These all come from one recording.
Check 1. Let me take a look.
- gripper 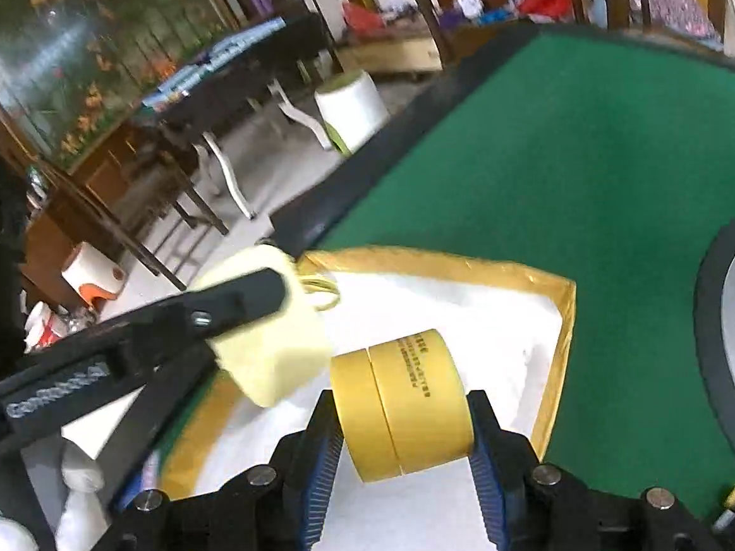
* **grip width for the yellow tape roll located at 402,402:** 1.4 inches.
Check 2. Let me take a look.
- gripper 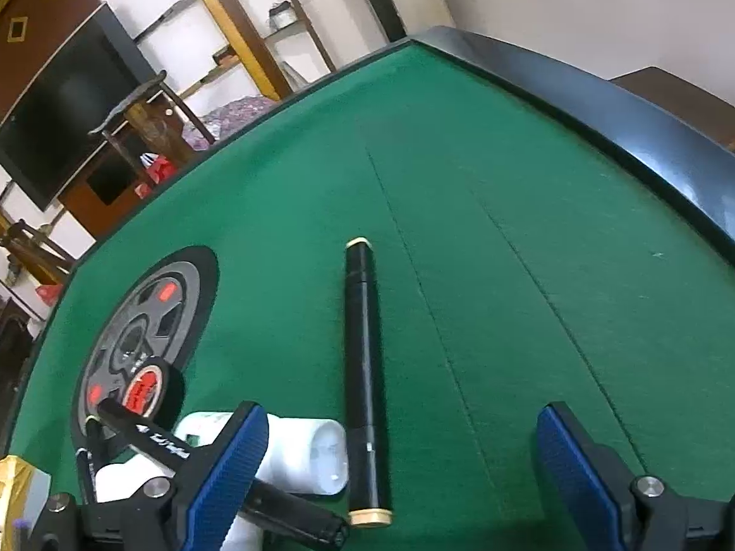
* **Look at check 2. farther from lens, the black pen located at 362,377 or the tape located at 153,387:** The tape.
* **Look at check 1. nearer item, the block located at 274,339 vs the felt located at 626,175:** The block.
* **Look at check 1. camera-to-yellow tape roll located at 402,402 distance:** 4.1 inches.
